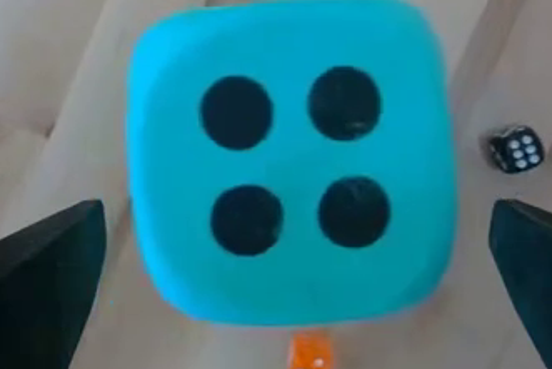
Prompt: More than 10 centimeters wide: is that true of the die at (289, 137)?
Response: nope

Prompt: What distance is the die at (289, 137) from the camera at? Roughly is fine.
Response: around 13 centimeters

